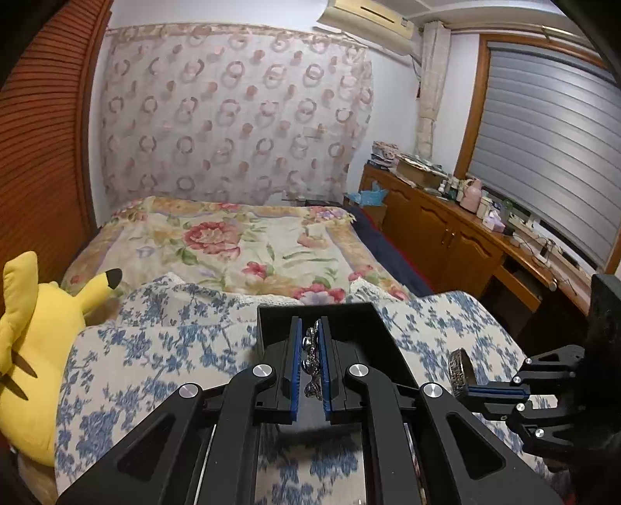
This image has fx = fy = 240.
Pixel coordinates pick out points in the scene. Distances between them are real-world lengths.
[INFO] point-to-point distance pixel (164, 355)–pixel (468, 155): 218.9cm
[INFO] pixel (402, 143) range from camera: 206.0cm
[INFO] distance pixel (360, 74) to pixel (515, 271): 192.5cm
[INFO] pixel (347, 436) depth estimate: 18.1cm
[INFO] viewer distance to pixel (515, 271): 97.5cm
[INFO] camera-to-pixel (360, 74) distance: 156.3cm
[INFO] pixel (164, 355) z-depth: 21.2cm
